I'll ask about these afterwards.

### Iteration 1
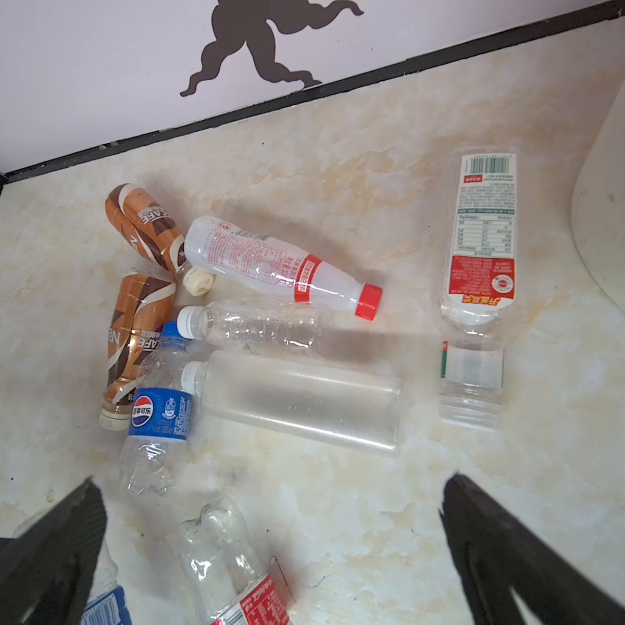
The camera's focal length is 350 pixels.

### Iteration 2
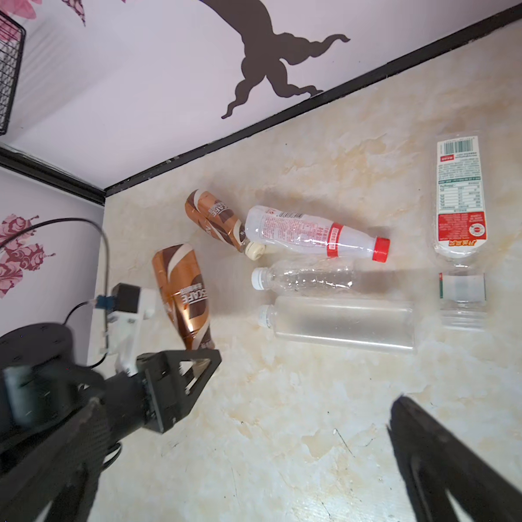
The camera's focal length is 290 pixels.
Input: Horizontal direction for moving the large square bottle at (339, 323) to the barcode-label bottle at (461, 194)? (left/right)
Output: right
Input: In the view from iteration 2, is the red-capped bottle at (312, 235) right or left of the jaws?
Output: right
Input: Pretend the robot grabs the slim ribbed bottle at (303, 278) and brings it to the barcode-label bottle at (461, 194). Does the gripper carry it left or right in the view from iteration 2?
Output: right
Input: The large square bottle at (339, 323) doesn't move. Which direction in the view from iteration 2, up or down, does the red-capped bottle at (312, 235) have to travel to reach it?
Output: down
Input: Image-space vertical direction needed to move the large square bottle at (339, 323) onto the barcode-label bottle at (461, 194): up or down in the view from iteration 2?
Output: up
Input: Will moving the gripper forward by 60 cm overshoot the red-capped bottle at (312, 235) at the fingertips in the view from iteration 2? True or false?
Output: true
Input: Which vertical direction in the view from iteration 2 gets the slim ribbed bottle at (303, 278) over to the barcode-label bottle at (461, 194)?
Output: up
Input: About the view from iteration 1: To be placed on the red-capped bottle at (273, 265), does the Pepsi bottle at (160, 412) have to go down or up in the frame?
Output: up
